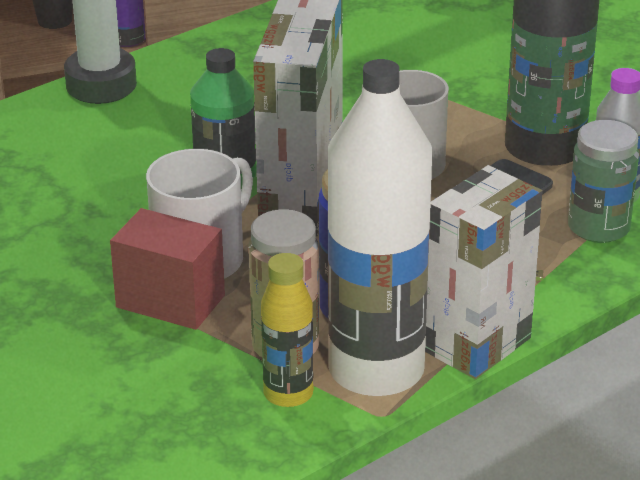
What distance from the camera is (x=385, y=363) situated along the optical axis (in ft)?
5.21

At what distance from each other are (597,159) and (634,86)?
0.10 meters

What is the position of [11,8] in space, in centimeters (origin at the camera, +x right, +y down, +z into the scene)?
(-56.3, -42.2, 327.2)

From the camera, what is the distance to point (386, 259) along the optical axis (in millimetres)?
1521

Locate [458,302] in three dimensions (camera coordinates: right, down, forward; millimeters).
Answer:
(123, 56, 1594)

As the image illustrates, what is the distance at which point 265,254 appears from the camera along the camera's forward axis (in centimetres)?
157.8

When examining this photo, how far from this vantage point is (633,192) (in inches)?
70.03

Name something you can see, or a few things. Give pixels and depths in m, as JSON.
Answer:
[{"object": "bottle", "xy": [378, 240], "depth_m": 1.510}]

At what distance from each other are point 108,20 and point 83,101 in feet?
0.33

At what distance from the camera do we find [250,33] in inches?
85.24

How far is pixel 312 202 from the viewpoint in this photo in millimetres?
1788

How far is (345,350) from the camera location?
1591mm

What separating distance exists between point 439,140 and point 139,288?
1.250ft

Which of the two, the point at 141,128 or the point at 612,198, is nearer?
the point at 612,198

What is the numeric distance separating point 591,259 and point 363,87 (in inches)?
16.21

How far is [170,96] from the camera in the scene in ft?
6.70

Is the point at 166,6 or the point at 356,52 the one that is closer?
the point at 356,52
